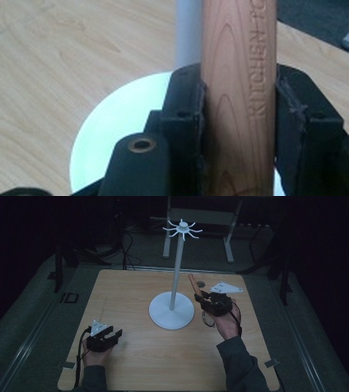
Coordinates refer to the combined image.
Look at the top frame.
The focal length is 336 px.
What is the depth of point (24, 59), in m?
0.415
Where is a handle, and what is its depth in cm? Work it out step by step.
Pixel: (240, 62)
Edge pixels: (201, 75), (275, 75)
Size in pixels = 275 - 201 = 74 px
True size: about 2.1 cm
Distance from the camera = focal length * true size / size in pixels = 336 * 2.1 / 74 = 9.5 cm
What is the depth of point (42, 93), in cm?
37.7
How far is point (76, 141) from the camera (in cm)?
31.9
